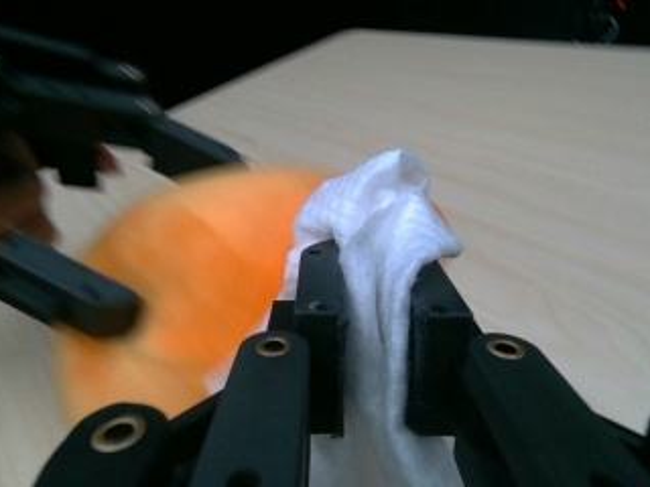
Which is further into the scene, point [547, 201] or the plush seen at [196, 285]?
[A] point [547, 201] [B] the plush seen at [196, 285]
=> A
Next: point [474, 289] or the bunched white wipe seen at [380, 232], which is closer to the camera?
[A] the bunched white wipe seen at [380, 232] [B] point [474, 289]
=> A
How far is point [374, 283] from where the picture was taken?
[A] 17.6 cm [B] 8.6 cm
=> B
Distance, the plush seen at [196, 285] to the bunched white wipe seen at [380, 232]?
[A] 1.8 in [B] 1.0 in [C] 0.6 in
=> A
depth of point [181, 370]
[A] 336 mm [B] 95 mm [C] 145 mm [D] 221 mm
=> B
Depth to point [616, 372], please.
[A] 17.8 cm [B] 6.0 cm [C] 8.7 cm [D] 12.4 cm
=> A
